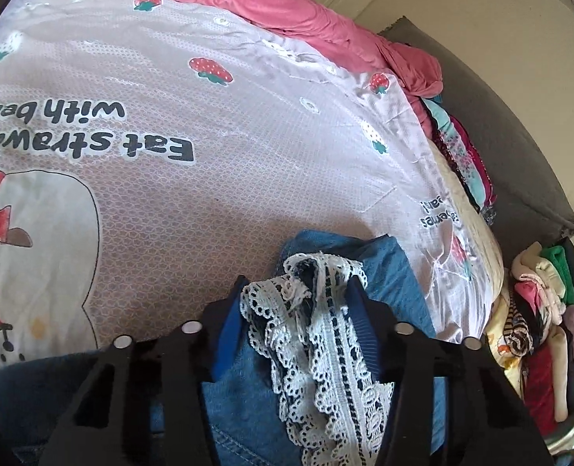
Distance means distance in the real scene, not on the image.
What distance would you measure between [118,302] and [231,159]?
0.432 feet

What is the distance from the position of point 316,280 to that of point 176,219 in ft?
0.286

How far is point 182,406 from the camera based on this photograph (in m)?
0.044

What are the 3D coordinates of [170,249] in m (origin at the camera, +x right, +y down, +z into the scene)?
(-0.065, 0.009, 0.123)

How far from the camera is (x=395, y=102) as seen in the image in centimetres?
50.0

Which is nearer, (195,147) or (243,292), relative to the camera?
(243,292)

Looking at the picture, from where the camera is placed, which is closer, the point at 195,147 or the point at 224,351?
the point at 224,351

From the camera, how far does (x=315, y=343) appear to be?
0.333 feet

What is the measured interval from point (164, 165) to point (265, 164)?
87 millimetres

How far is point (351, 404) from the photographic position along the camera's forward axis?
9.2 centimetres

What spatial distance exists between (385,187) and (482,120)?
1468 millimetres

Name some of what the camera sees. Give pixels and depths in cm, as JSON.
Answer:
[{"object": "quilt", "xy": [218, 193], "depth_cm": 15.8}, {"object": "pants", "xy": [391, 271], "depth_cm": 17.8}]

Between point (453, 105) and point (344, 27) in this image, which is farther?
point (453, 105)

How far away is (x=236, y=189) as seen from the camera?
0.169 metres

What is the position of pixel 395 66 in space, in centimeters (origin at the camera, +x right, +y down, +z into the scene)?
(49.4, -76.7, 83.2)

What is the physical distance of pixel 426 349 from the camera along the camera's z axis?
61 mm

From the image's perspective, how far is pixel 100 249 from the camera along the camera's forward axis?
98 millimetres

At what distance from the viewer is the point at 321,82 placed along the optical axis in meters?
0.398
